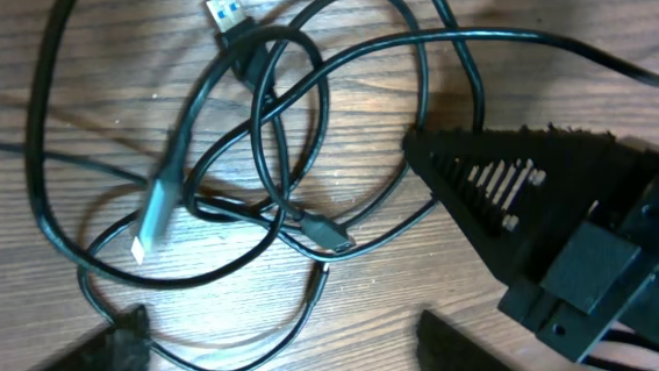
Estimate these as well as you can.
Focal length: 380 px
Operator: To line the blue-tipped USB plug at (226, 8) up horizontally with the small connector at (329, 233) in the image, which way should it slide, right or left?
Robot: Right.
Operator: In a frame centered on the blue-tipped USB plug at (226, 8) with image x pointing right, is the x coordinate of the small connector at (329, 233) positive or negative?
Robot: Positive.
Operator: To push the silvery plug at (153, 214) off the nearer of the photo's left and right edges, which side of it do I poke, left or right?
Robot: Right.
